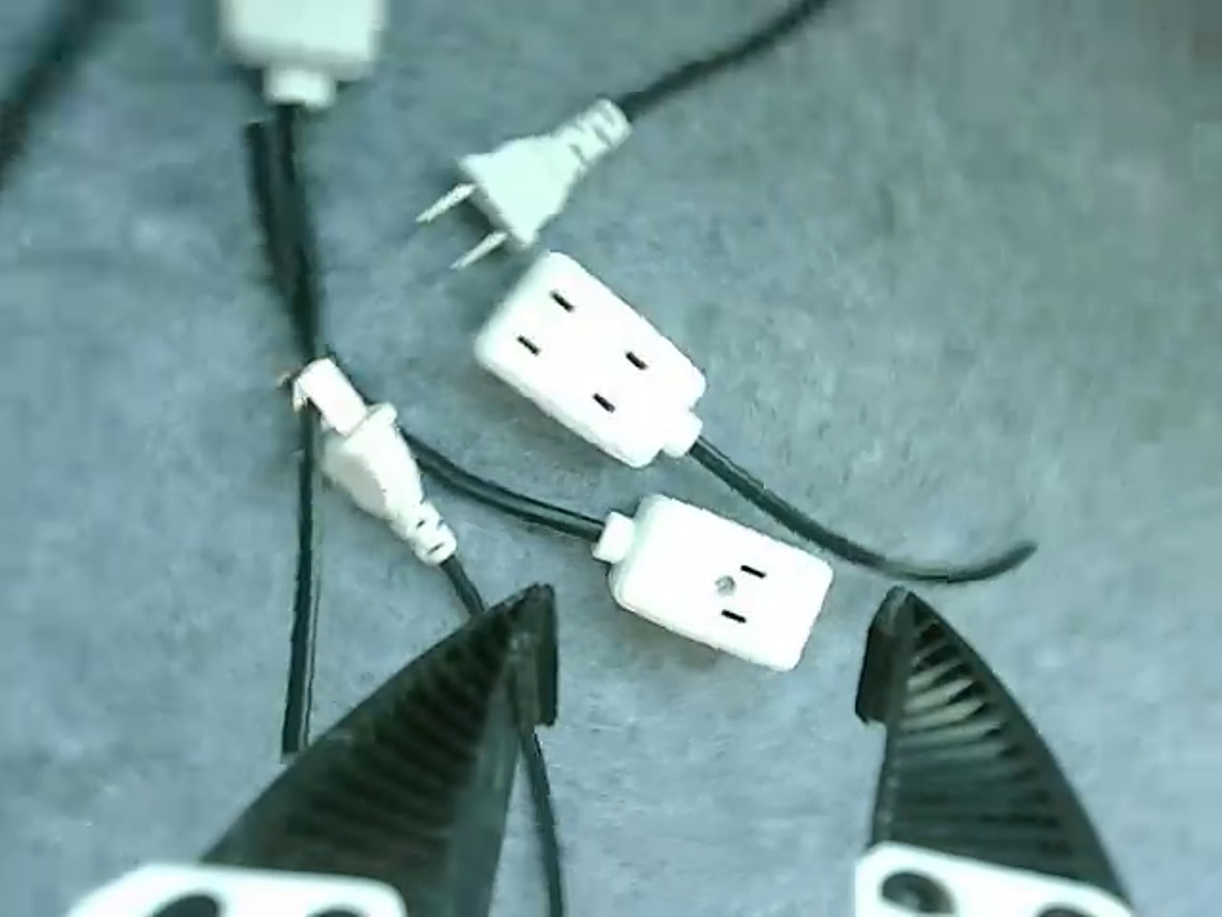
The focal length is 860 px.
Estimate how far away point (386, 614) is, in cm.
20.7
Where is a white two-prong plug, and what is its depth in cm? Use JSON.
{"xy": [367, 453], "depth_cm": 19.4}
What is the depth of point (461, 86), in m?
0.200
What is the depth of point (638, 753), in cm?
22.6
